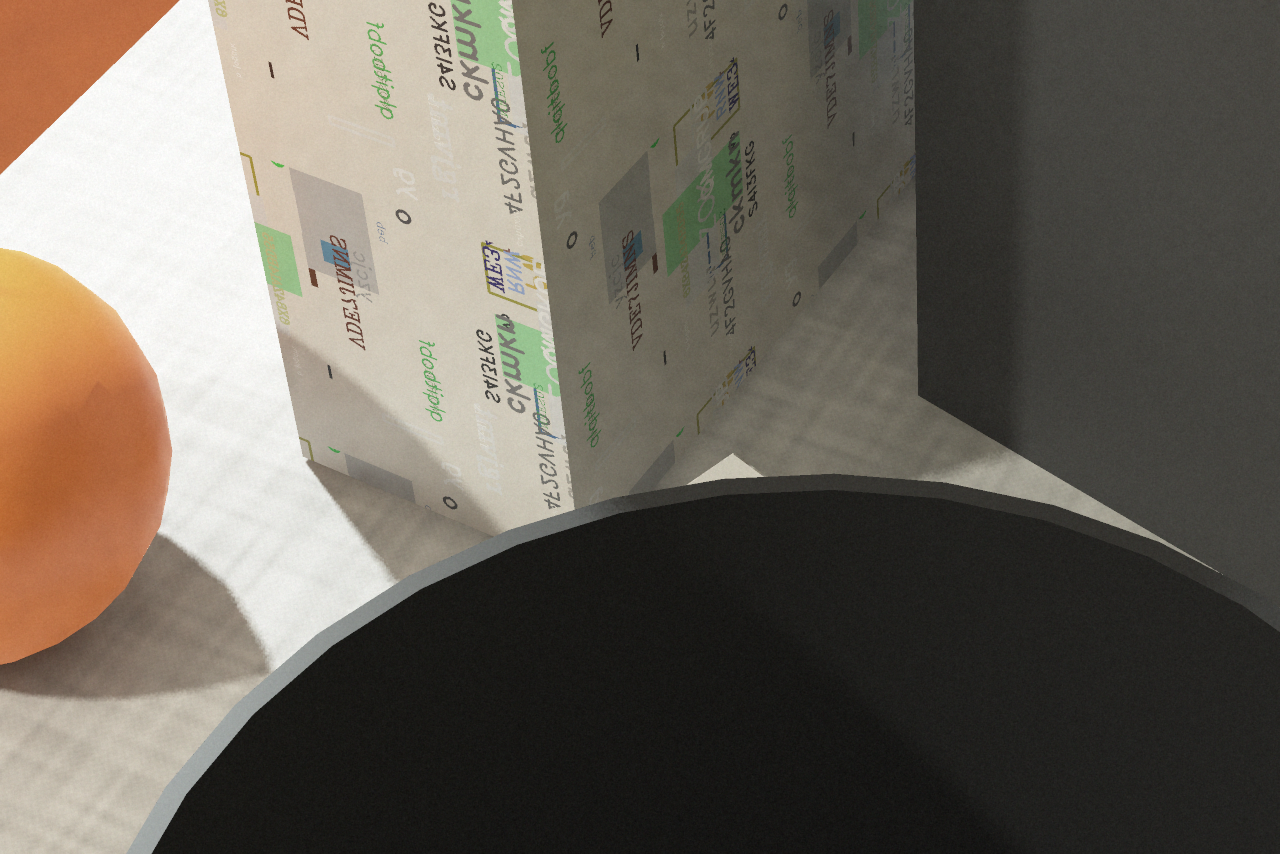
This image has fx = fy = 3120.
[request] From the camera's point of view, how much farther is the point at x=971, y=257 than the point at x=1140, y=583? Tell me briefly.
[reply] The gap is 12.1 centimetres.
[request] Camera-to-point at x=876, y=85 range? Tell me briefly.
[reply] The point at x=876, y=85 sits about 57.3 centimetres away.
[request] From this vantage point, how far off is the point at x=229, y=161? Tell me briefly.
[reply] 62.2 centimetres or so.
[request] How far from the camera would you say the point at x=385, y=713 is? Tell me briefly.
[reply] It's roughly 41.4 centimetres from the lens.
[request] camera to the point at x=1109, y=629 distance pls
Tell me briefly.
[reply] About 41.4 centimetres from the camera.
